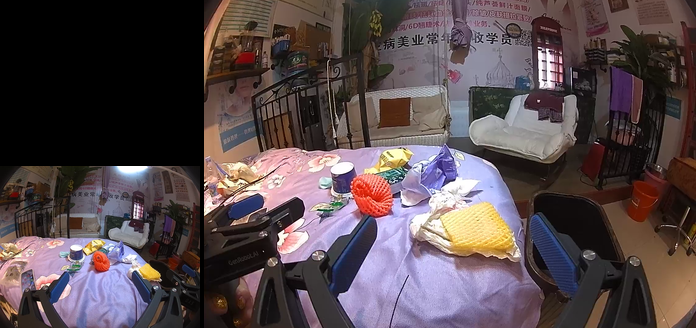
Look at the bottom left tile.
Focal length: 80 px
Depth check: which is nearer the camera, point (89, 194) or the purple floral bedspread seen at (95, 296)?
The purple floral bedspread seen at (95, 296)
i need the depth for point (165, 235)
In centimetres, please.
About 113.6 centimetres
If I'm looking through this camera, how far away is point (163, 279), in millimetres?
About 409 millimetres
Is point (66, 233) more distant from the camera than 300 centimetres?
No
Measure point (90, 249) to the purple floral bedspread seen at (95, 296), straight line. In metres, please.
About 0.305 metres
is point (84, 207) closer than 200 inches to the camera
Yes
